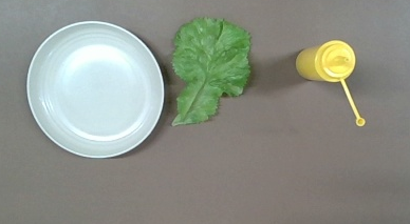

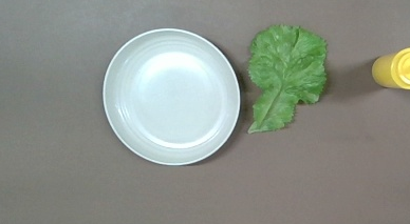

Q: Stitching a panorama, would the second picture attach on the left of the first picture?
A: Yes.
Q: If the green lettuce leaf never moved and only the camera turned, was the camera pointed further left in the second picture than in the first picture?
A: Yes.
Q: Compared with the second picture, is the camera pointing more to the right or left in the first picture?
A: Right.
